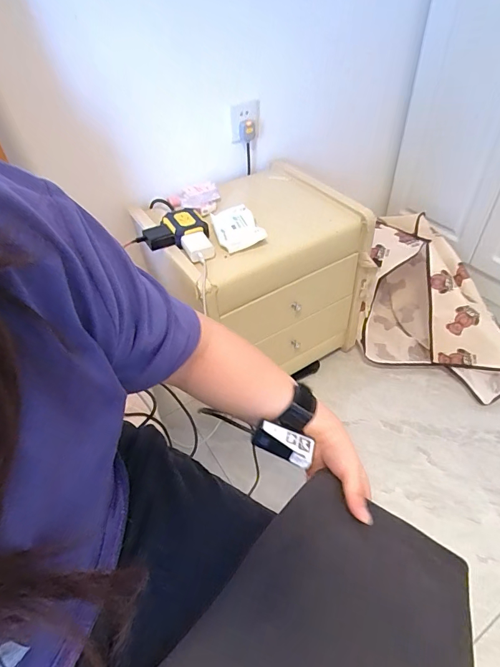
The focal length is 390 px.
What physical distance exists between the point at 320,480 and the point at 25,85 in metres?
0.974

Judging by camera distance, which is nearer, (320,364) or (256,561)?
(256,561)

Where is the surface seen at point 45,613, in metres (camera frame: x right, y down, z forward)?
(-0.102, 0.140, 0.195)

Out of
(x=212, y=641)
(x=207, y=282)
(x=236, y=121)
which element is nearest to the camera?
(x=212, y=641)

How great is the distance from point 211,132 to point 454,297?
82.7 cm

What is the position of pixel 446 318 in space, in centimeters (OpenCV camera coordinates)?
(56.1, -4.2, 111.3)

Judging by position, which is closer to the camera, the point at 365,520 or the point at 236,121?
the point at 365,520

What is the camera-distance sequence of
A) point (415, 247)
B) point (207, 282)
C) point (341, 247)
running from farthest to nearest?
point (415, 247)
point (341, 247)
point (207, 282)

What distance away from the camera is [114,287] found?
0.899ft

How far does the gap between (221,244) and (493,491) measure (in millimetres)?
867

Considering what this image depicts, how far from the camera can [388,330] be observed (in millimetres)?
1296

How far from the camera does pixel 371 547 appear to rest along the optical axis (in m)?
0.390

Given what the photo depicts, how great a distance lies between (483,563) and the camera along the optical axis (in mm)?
832

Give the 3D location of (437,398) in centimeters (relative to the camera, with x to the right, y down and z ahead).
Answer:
(54.6, 18.7, 113.0)

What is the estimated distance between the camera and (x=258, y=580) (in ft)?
1.057

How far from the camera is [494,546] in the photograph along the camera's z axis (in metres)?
0.856

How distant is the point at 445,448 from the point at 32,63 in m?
1.305

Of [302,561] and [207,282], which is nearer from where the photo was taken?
[302,561]

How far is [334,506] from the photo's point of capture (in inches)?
16.70

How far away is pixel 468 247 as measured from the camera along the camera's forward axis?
4.645 ft

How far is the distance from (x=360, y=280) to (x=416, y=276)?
1.356ft

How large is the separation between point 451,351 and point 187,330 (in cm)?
98.4

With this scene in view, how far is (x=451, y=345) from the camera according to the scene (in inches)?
44.17
